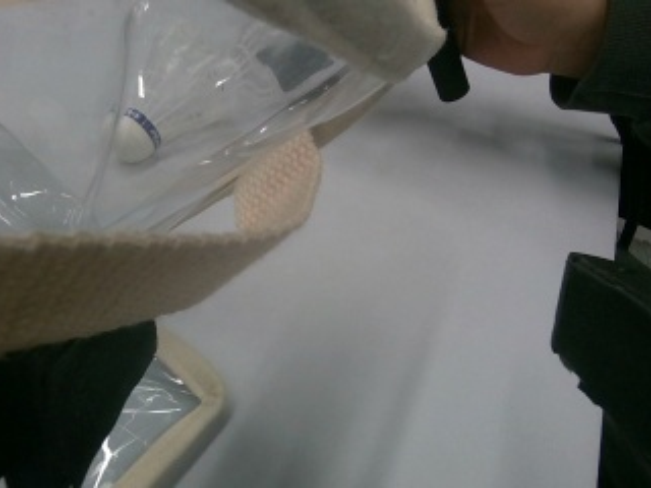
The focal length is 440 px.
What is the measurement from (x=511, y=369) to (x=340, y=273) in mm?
87

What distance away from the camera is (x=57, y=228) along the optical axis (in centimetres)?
20.2

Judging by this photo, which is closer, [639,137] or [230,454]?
[230,454]

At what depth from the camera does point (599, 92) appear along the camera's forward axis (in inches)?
11.31

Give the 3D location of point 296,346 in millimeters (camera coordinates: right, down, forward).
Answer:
(-12, 42, 182)

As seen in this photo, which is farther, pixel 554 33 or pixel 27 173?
pixel 554 33

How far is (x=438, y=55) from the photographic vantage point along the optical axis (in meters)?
0.314

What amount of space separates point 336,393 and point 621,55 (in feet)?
0.867

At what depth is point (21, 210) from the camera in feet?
0.671

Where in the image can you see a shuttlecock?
(135, 131)

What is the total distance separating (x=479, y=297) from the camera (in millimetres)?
223

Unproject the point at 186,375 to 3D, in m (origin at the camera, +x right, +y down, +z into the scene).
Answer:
(-0.049, 0.046, 0.152)

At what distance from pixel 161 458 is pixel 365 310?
104 millimetres

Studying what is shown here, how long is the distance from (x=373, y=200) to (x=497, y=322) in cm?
9.7

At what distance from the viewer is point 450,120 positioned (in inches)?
14.07

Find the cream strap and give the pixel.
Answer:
(80,275)

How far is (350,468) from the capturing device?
0.152 meters

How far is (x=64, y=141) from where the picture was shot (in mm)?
248

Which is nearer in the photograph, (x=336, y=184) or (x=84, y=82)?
(x=336, y=184)
